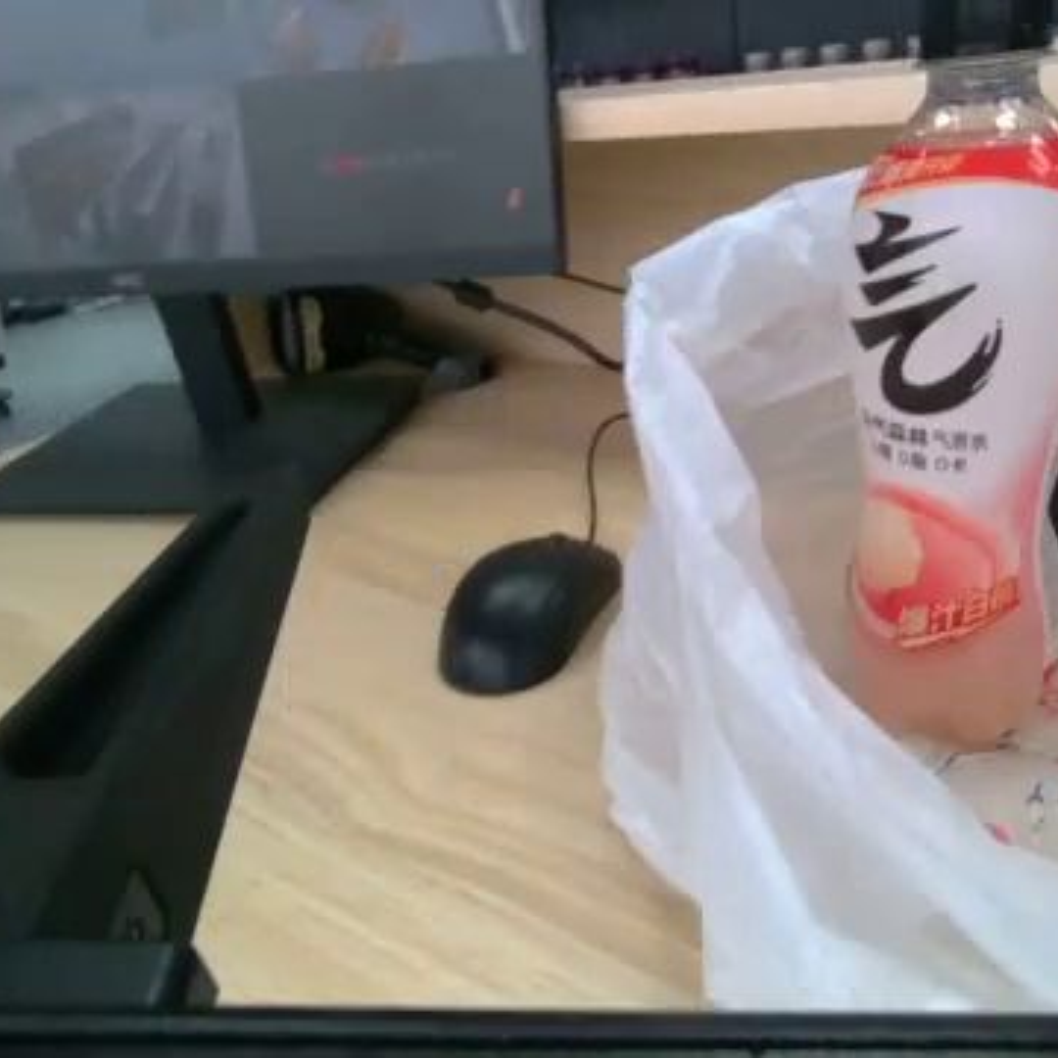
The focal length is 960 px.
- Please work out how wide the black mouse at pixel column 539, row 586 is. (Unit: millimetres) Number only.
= 52
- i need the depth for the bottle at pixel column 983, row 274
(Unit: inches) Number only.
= 9.1
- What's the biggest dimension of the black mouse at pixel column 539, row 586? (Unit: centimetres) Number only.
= 7.5
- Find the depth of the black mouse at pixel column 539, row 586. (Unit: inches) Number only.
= 14.5
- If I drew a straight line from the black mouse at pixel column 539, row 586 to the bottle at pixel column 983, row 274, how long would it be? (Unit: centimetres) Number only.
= 19.8
